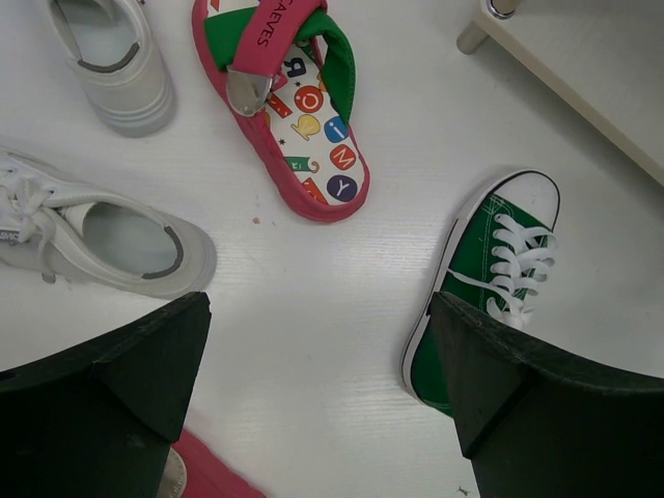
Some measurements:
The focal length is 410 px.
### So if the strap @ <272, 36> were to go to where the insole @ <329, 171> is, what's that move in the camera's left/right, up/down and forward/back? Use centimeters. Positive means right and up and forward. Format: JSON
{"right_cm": 4.4, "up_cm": -9.7, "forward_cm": 4.4}

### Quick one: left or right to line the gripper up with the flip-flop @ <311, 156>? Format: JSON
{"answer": "left"}

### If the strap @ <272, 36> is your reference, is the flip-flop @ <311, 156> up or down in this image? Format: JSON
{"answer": "down"}

